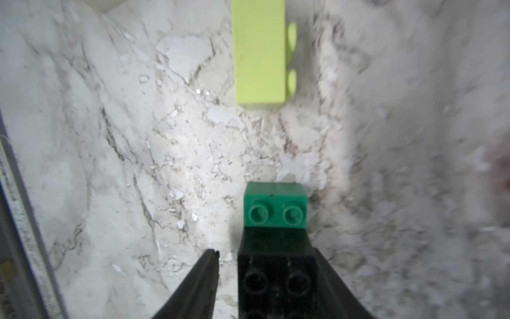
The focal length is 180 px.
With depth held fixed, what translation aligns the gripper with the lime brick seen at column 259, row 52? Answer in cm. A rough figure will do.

0 to the right; 9 up

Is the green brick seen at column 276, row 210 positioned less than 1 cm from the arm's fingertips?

No.

